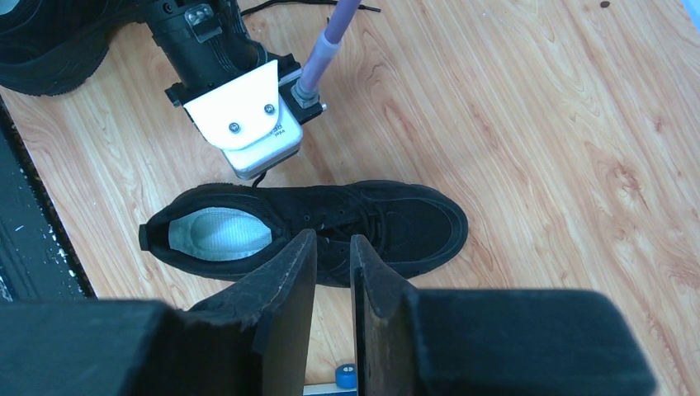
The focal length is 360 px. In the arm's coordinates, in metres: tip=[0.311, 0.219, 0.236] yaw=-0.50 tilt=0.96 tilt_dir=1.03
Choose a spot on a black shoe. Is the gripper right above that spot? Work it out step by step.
Black shoe: pixel (227, 224)
Where the gripper would land: (331, 231)
Error right in the image ≈ -0.092 m
Error up in the image ≈ 0.006 m
Image right, in the arm's axes = (cos(yaw), sin(yaw)) = (cos(-0.50), sin(-0.50)) = (0.878, -0.479)
Image up, in the arm's axes = (-sin(yaw), cos(yaw)) = (0.479, 0.878)
Move = error right · image right + error up · image up = -0.092 · (0.878, -0.479) + 0.006 · (0.479, 0.878) = (-0.078, 0.049) m
New position = tip + move = (0.311, 0.219) + (-0.078, 0.049) = (0.233, 0.268) m
Length of the move = √((-0.078)² + 0.049²) = 0.092 m
Lined up (within 0.02 m)? 0.092 ≥ 0.02, so no
